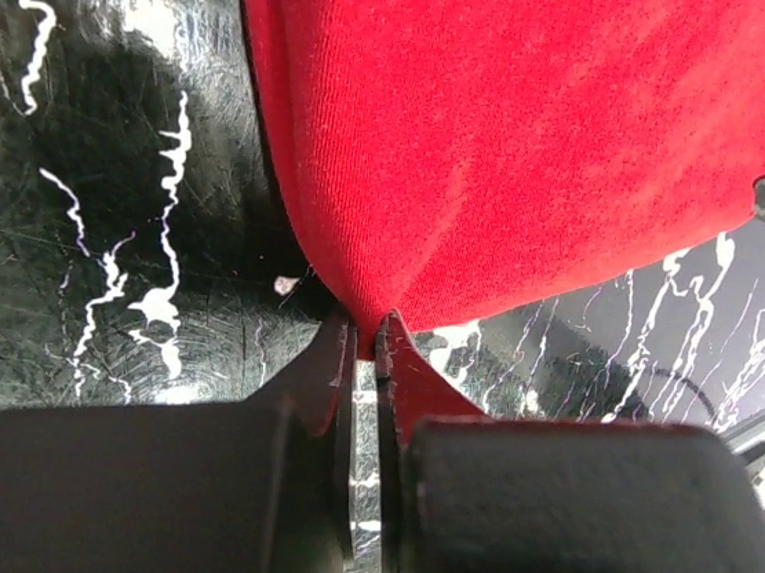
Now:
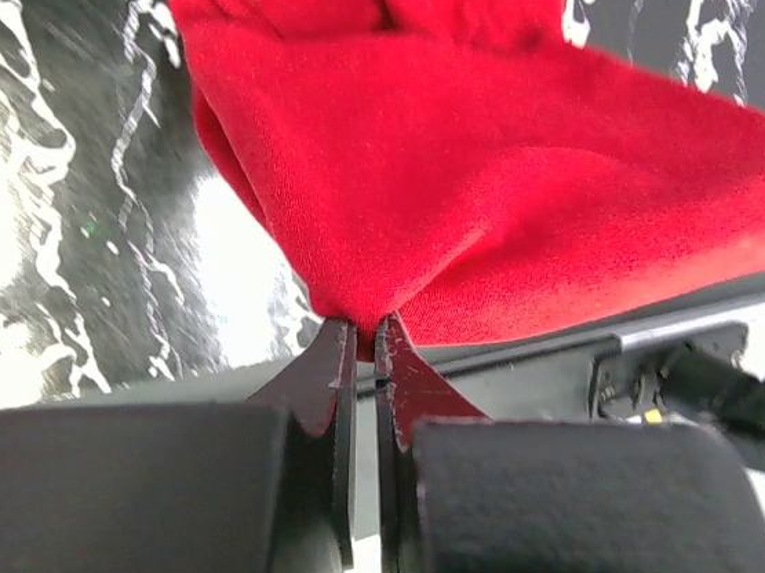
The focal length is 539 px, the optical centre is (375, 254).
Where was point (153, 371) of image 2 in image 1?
out of view
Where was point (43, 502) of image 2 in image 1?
on the gripper
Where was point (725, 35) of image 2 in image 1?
out of view
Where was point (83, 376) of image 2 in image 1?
out of view
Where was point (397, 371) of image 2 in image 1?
on the gripper
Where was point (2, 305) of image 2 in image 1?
out of view
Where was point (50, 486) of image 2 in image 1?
on the gripper
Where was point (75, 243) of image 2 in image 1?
out of view
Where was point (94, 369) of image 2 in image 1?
out of view
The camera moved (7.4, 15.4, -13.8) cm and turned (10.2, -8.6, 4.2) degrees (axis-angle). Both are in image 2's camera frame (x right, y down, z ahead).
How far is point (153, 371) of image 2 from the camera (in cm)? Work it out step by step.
In image 1: out of view, so can't triangulate
Estimated depth ≈ 30.6 cm
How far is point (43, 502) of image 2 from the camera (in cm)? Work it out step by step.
In image 1: it moves with the camera, so can't triangulate
Estimated depth ≈ 3.0 cm
